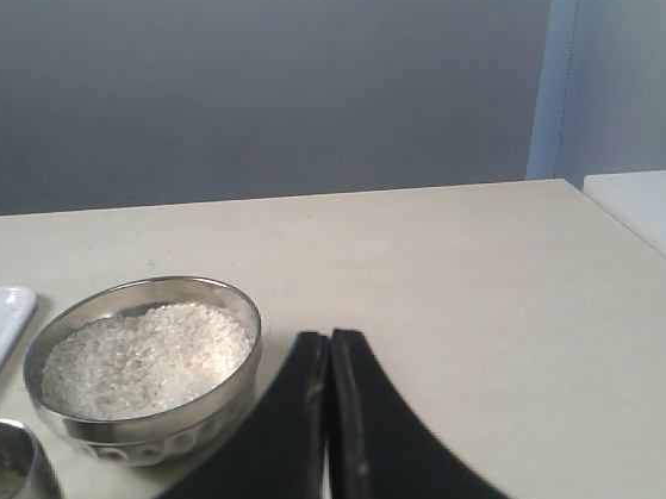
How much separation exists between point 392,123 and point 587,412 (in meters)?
0.66

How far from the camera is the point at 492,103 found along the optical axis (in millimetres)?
973

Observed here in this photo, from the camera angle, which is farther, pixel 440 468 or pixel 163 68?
pixel 163 68

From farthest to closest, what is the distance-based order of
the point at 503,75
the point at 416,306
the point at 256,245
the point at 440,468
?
the point at 503,75, the point at 256,245, the point at 416,306, the point at 440,468

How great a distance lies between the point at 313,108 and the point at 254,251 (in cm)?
41.9

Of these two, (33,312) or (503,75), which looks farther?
(503,75)

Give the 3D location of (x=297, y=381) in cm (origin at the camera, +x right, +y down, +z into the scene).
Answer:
(-0.6, 2.1, 9.4)

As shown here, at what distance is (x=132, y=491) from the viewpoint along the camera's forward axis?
34.0 cm

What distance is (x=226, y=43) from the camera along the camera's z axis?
2.793 ft

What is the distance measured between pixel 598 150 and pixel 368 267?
556mm

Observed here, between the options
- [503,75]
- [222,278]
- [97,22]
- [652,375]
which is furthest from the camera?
[503,75]

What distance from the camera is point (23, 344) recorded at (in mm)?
458

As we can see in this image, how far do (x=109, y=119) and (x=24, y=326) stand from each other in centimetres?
49.3

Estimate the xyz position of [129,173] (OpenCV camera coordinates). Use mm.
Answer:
(-323, -121, 931)

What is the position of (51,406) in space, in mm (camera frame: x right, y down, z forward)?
(-154, 86, 331)

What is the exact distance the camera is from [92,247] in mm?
594

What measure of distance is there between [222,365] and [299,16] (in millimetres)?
635

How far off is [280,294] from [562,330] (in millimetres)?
227

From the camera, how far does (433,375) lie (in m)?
0.41

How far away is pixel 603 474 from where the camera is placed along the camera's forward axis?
0.34 meters

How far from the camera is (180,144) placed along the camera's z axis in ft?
3.02

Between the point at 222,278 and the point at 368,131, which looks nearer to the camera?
the point at 222,278

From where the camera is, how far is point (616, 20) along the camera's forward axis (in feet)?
2.70
